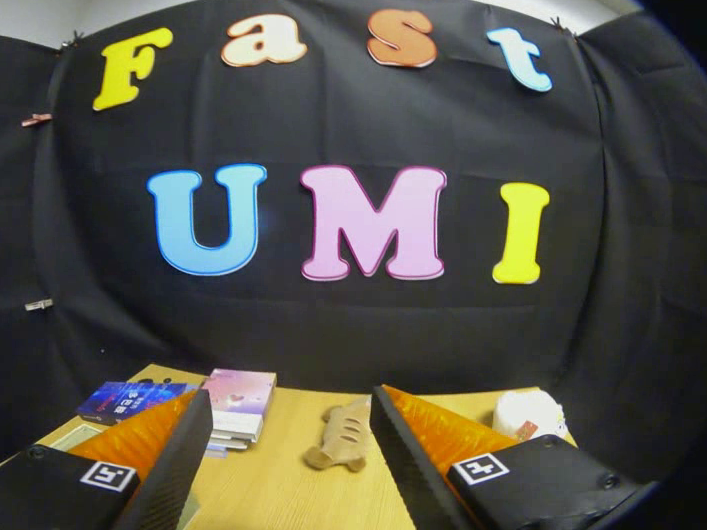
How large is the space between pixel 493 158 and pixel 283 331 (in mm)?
749

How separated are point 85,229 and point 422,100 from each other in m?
1.10

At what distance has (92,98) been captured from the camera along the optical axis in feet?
2.34

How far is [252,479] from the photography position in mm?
451

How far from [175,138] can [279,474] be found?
96.0 centimetres

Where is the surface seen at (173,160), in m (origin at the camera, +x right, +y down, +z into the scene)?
(-0.478, -0.333, 0.755)

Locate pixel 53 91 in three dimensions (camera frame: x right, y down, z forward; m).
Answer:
(-1.142, -0.825, 0.696)

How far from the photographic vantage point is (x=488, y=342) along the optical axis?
2.736ft

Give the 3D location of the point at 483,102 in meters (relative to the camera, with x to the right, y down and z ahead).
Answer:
(0.362, -0.476, 0.714)

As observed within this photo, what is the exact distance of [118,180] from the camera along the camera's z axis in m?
0.77

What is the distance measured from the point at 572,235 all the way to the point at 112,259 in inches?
54.07

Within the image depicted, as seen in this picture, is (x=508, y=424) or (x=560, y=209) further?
(x=560, y=209)

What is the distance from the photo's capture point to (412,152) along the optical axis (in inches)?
29.23

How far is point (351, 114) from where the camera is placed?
72.1 centimetres

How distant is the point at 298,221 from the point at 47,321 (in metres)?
0.98

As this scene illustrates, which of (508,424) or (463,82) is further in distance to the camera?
(463,82)

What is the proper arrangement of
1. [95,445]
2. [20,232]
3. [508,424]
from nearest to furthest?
[95,445]
[508,424]
[20,232]

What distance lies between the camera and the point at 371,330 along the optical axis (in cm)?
82.5

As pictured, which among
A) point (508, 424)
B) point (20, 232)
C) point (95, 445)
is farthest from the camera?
point (20, 232)

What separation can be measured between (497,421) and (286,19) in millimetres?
1212

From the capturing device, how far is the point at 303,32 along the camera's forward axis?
66.7 centimetres

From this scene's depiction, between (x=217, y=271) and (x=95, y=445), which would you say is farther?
(x=217, y=271)

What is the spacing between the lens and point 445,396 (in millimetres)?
761
